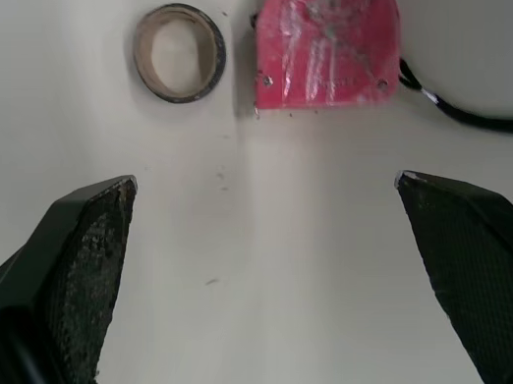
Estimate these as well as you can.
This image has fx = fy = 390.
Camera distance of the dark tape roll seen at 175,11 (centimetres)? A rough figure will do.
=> 16
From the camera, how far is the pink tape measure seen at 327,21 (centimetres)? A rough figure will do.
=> 15
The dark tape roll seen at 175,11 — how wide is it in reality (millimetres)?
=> 40
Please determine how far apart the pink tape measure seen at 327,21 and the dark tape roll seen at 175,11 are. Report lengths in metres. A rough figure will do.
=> 0.06
